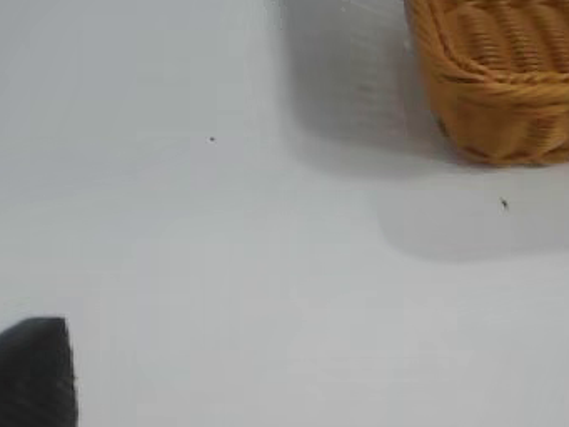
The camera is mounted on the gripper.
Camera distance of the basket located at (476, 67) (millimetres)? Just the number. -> 392
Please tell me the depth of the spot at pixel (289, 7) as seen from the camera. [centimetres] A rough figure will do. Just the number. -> 56
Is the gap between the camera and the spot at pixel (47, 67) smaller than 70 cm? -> yep
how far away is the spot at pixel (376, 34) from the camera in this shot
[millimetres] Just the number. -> 540
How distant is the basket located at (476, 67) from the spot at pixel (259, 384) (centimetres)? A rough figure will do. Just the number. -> 18
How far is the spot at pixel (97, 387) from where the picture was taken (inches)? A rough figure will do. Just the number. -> 15
